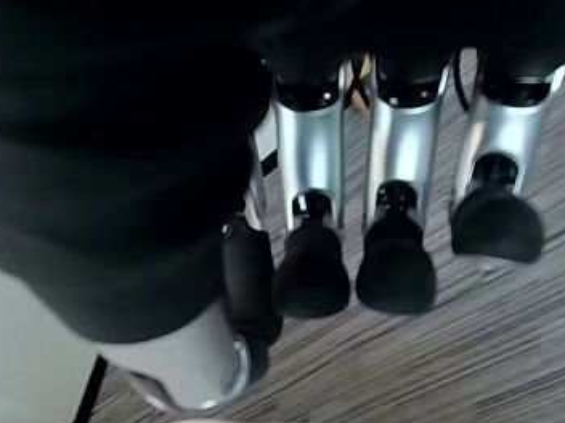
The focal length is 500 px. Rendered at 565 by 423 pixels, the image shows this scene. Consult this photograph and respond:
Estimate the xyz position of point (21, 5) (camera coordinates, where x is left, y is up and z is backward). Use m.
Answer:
(0.023, 0.018, -0.052)

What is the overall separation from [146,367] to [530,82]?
96 millimetres

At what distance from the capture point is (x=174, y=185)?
0.07 metres

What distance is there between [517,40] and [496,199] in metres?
0.04

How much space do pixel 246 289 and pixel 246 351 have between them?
0.069ft

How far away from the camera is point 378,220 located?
0.424 ft

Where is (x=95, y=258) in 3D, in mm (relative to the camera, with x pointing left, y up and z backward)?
(26, -7, -73)

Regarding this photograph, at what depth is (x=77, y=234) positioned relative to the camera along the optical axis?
0.07m

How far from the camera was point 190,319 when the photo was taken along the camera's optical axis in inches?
3.79

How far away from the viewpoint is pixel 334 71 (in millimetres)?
116

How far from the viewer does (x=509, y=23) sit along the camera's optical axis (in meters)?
0.07

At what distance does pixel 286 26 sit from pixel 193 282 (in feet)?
0.14

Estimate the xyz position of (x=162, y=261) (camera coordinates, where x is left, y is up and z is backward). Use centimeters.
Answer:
(1.8, -0.8, -7.7)

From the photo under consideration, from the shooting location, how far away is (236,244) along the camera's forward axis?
0.480ft

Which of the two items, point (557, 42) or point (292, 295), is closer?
point (557, 42)

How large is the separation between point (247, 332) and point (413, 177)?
0.06 meters

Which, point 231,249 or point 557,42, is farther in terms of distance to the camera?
point 231,249

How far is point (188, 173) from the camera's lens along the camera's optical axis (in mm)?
70

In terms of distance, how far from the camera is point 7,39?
53 mm
